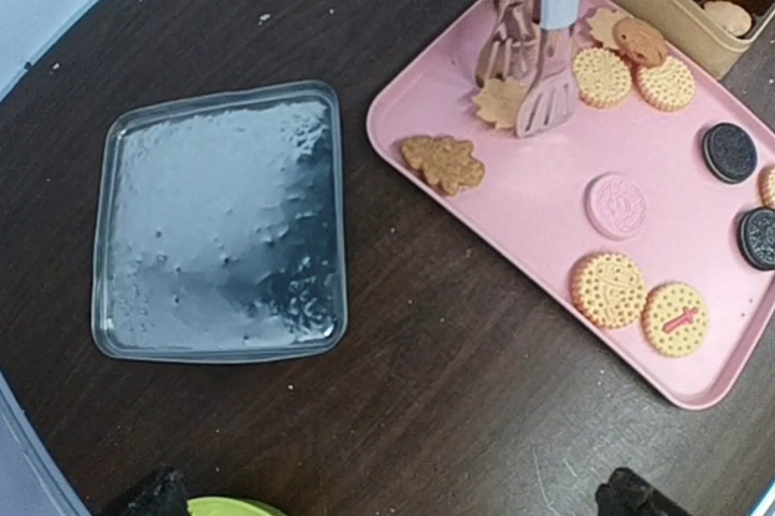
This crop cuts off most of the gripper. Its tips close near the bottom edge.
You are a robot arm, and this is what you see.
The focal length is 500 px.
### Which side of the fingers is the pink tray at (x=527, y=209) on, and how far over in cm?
Right: 8.5 cm

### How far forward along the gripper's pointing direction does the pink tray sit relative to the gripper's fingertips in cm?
Roughly 22.8 cm

